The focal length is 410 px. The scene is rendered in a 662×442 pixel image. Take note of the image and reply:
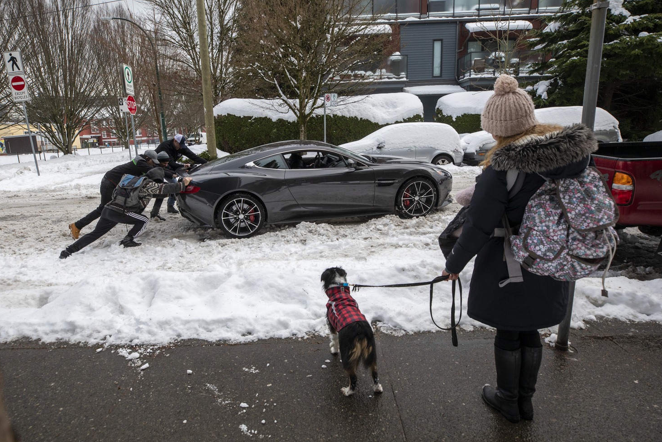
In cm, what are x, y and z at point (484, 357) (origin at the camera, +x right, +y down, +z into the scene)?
(114, 101, 305)

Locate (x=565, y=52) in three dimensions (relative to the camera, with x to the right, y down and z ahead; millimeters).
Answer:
(10080, -7204, 17748)

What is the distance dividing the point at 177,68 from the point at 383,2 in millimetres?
13476

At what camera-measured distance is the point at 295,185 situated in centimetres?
643

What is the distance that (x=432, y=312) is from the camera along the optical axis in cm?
368

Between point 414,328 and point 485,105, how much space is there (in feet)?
6.39

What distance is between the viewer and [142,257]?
17.8ft

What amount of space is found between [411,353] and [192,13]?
82.0 ft

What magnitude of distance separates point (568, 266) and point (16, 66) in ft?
57.5

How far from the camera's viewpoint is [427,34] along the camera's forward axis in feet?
90.1

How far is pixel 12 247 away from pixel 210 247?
9.96ft

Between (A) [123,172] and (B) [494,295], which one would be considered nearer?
(B) [494,295]

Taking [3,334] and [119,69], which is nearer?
[3,334]

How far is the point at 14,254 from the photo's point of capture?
5.73 m

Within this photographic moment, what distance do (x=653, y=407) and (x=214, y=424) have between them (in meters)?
2.66

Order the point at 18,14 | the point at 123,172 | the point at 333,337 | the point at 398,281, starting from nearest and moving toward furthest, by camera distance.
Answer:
the point at 333,337, the point at 398,281, the point at 123,172, the point at 18,14

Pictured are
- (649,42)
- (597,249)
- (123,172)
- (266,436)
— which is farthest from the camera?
(649,42)

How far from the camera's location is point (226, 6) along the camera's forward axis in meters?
22.8

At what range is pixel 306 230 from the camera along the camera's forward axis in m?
6.37

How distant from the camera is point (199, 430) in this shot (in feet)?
7.85

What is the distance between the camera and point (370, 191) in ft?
22.1

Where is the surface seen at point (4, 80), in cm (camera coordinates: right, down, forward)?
(-1540, -663, 1944)

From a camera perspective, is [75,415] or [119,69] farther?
[119,69]
